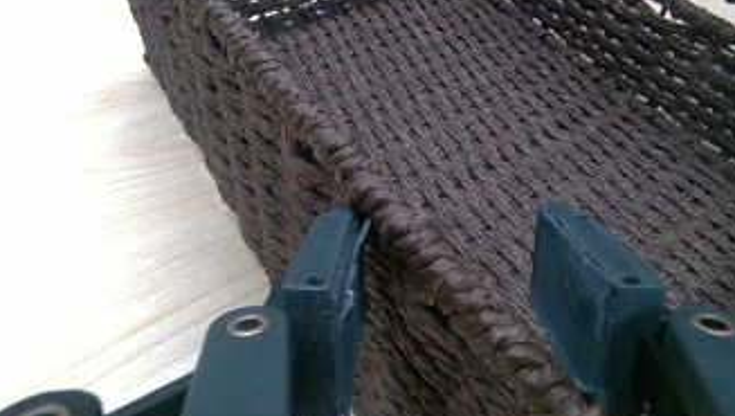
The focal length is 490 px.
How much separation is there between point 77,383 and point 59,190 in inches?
4.14

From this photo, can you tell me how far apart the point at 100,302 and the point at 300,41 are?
0.203 m

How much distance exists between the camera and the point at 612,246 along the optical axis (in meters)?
0.081

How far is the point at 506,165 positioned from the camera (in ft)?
0.873

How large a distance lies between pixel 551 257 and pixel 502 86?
23.8cm

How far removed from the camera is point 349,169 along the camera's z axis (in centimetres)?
9.7

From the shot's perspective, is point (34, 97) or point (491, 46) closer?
point (34, 97)

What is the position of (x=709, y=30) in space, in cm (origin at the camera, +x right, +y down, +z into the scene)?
(19.2, -10.0, 26.2)

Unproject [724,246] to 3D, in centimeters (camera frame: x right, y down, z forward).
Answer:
(18.2, 1.9, 23.5)

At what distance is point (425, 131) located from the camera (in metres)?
0.282

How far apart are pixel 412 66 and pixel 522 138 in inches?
3.51

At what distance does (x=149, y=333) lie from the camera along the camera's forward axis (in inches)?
8.05

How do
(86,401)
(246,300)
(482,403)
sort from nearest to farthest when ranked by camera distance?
(86,401)
(482,403)
(246,300)

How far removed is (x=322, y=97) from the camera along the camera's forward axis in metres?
0.297

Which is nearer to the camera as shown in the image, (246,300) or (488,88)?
(246,300)

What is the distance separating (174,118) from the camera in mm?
287

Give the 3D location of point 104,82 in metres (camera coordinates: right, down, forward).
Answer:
(-0.158, -0.076, 0.304)

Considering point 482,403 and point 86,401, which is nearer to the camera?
point 86,401

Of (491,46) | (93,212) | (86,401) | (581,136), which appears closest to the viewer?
(86,401)

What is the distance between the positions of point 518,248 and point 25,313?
21.6 cm

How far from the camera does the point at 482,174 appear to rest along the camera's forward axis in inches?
10.29

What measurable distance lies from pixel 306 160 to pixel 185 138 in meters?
0.179

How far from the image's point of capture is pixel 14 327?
0.205m
